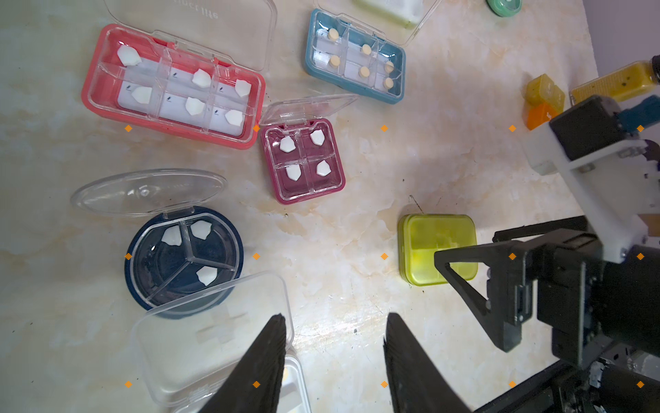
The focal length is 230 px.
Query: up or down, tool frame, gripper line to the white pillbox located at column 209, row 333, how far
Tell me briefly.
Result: You need 79 mm down.
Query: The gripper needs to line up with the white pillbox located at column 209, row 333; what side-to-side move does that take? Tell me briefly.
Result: Close to 94 mm to the left.
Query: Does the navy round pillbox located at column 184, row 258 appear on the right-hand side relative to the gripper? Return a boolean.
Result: False
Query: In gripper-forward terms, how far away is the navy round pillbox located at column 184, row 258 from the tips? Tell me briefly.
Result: It's 71 mm.
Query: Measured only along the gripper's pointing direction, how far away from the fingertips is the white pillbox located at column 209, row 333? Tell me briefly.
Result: Around 55 mm forward.
